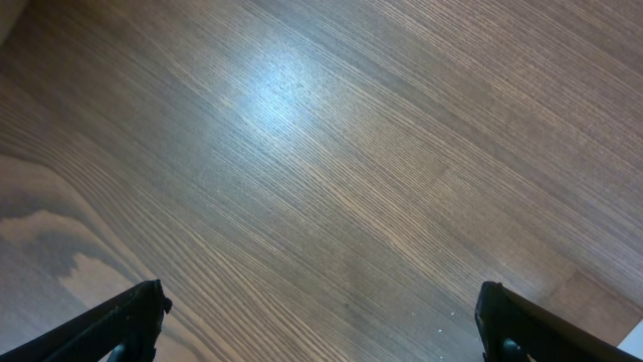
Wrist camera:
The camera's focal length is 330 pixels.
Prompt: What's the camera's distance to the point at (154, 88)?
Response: 356 millimetres.

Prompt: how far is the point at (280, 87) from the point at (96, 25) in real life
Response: 221 millimetres.

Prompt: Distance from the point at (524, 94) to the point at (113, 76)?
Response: 437 millimetres.

